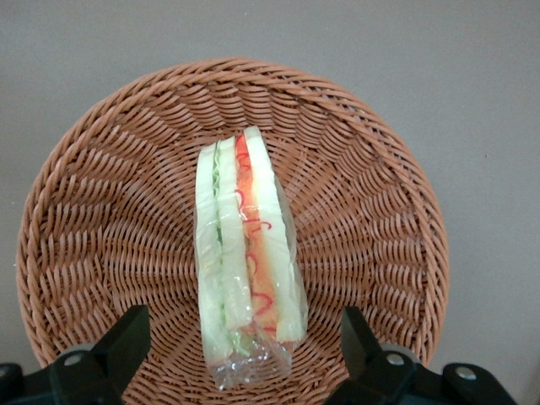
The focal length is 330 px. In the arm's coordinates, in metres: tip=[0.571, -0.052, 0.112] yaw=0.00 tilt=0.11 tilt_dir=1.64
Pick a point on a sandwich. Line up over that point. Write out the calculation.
Sandwich: pixel (244, 252)
Going straight down, the gripper lands at: (248, 311)
Offset right in the image ≈ -0.001 m
Offset up in the image ≈ 0.029 m
Image right, in the arm's axes = (cos(yaw), sin(yaw)) = (cos(0.00), sin(0.00)) = (1.000, 0.000)
Image up, in the arm's axes = (-sin(yaw), cos(yaw)) = (0.000, 1.000)
Move = offset right * image right + offset up * image up = -0.001 * (1.000, 0.000) + 0.029 * (0.000, 1.000) = (-0.001, 0.029) m
Target = tip + move = (0.571, -0.052) + (-0.001, 0.029) = (0.570, -0.023) m
Length of the move = sqrt((-0.001)^2 + 0.029^2) = 0.029 m
Already lined up (within 0.02 m)? 0.029 >= 0.02, so no
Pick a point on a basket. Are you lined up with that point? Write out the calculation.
Basket: pixel (102, 218)
Going straight down, the gripper lands at: (248, 311)
Offset right in the image ≈ -0.122 m
Offset up in the image ≈ 0.039 m
Image right, in the arm's axes = (cos(yaw), sin(yaw)) = (cos(0.00), sin(0.00)) = (1.000, 0.000)
Image up, in the arm's axes = (-sin(yaw), cos(yaw)) = (0.000, 1.000)
Move = offset right * image right + offset up * image up = -0.122 * (1.000, 0.000) + 0.039 * (0.000, 1.000) = (-0.122, 0.039) m
Target = tip + move = (0.571, -0.052) + (-0.122, 0.039) = (0.449, -0.013) m
Length of the move = sqrt((-0.122)^2 + 0.039^2) = 0.128 m
Lined up (within 0.02 m)? 0.128 >= 0.02, so no
